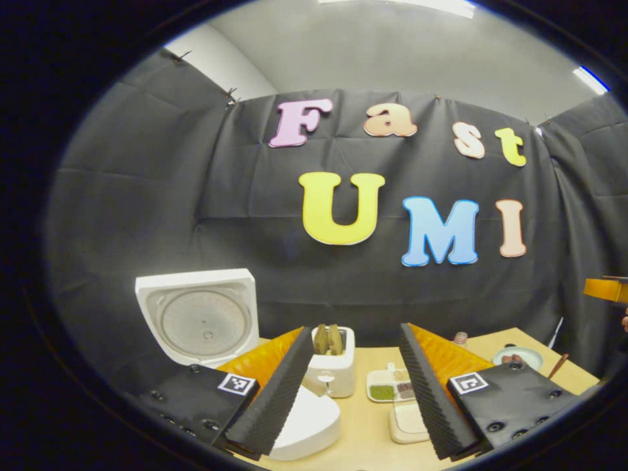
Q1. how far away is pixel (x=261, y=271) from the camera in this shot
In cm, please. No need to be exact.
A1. 60 centimetres

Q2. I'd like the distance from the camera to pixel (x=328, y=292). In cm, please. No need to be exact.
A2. 57 centimetres

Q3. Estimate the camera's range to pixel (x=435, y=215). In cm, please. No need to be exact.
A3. 50 centimetres

